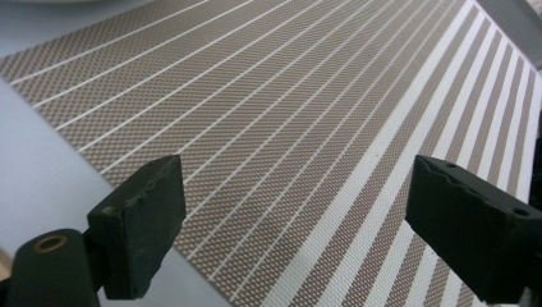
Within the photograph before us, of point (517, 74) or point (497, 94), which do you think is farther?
point (517, 74)

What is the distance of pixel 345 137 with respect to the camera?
0.179 meters

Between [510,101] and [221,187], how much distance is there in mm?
337

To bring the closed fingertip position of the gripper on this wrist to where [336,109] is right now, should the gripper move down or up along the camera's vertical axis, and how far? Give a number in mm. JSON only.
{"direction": "up", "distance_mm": 36}

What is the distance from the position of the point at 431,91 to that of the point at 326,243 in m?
0.177

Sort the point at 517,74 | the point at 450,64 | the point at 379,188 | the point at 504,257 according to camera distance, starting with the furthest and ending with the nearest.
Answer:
the point at 517,74, the point at 450,64, the point at 379,188, the point at 504,257

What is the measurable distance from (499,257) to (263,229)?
0.092 m

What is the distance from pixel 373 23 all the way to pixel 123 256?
0.844 feet

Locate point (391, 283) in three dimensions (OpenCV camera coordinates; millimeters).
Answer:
(68, 72, 153)

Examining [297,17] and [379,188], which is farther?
[297,17]

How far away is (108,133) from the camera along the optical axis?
122mm

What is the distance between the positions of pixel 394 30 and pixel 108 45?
233 millimetres

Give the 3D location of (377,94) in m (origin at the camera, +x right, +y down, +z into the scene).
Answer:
(0.081, -0.044, 0.209)

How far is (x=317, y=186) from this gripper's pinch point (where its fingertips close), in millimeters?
50

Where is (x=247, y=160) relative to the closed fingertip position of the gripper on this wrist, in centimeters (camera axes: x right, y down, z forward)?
(-2.1, -0.3, 3.3)

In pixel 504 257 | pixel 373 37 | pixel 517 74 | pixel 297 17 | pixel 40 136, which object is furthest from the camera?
pixel 517 74

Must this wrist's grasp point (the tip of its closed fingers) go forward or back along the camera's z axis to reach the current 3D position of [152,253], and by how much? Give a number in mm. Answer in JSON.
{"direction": "back", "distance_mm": 40}

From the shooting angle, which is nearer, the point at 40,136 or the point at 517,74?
the point at 40,136

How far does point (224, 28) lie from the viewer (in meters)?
0.170

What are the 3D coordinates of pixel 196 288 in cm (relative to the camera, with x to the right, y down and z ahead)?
(-3.1, 5.6, 11.5)

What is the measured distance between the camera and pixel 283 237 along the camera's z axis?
138mm

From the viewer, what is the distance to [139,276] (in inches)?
2.62

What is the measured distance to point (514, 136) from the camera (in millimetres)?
275

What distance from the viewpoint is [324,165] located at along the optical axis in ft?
0.538

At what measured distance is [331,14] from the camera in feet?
0.724

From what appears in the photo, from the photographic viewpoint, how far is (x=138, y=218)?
6.6cm

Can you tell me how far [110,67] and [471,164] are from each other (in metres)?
0.265
